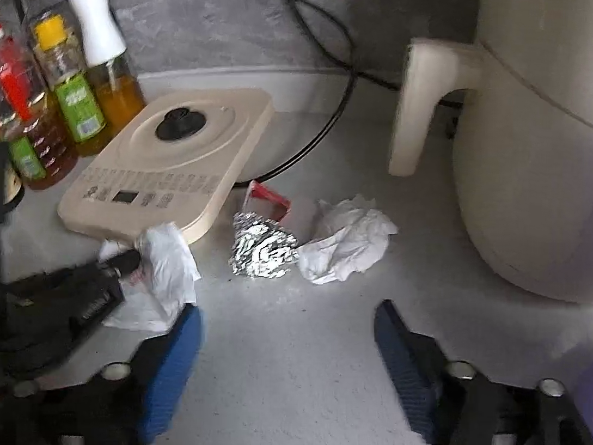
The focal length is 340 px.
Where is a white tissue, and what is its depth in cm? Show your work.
Location: (351, 239)
Opposite edges: (305, 277), (379, 210)
Size in pixels = √((379 − 305)² + (277 − 210)²) = 100 px
Physical size ≈ 6.8 cm
Depth = focal length × physical size ÷ size in pixels = 340 × 6.8 ÷ 100 = 23.1 cm
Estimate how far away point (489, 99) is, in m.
0.17
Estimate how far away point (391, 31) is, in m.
0.29
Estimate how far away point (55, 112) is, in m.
0.32
